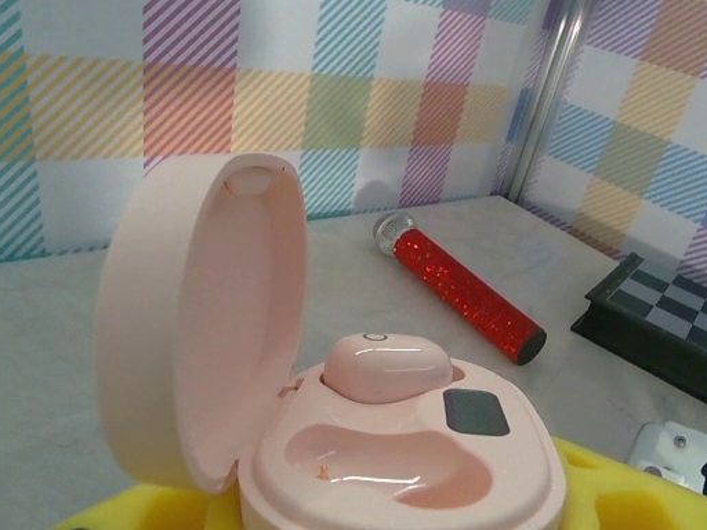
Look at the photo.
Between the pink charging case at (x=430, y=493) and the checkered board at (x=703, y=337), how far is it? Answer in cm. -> I get 55.1 cm.
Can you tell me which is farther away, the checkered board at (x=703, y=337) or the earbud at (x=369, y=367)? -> My answer is the checkered board.
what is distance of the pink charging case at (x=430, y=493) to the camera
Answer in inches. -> Estimated at 2.4 in.
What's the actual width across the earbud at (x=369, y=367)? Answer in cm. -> The earbud at (x=369, y=367): about 1.1 cm.
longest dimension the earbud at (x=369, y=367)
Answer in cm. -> I'd guess 2.1 cm.
